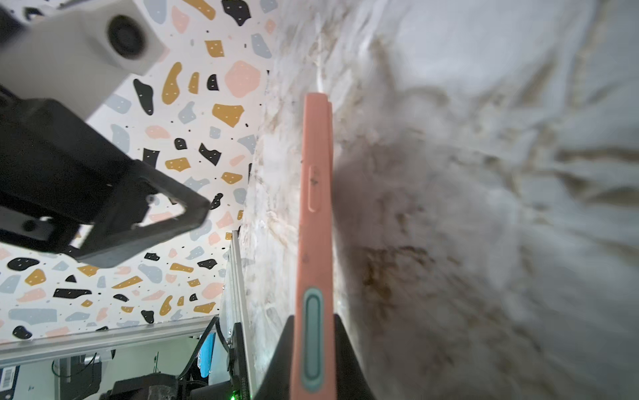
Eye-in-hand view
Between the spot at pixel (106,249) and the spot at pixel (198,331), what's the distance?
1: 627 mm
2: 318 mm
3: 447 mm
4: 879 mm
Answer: 1
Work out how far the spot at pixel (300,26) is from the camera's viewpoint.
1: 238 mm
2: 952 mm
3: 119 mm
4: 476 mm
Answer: 1
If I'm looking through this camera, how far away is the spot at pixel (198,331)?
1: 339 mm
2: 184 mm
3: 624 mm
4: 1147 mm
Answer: 3
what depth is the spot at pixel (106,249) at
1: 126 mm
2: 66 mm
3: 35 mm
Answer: 1
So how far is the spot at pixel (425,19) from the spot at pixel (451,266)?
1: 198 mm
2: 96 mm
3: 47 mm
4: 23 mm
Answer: 2
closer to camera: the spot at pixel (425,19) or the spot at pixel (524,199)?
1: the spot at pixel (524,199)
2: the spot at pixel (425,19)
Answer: 1
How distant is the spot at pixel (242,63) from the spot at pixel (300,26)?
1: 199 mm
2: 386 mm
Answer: 1
